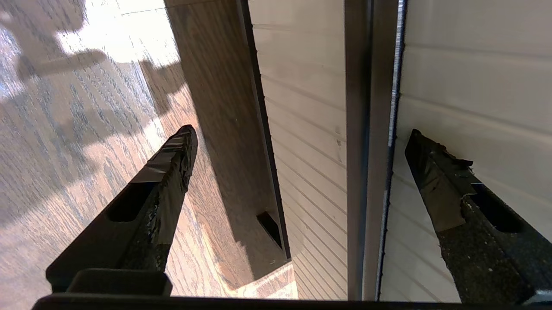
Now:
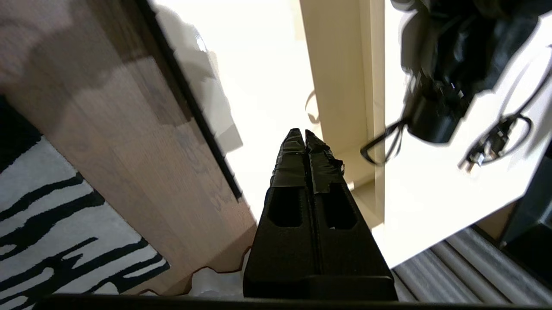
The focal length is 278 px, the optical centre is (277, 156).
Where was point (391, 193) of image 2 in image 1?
out of view
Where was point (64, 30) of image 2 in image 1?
out of view
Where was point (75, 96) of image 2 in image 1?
out of view
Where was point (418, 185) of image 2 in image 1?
out of view
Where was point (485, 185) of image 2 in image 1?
out of view
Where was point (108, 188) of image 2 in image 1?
out of view
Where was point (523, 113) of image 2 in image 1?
out of view
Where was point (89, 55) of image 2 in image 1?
out of view
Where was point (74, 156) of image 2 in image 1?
out of view
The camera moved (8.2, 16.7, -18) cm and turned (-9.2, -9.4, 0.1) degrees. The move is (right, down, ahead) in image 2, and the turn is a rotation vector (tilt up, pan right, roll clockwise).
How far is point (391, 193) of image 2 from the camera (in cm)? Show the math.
In image 1: out of view, so can't triangulate
Depth ~ 32.9 cm
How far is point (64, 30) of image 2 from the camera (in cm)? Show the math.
In image 1: out of view, so can't triangulate
Depth ~ 47.1 cm
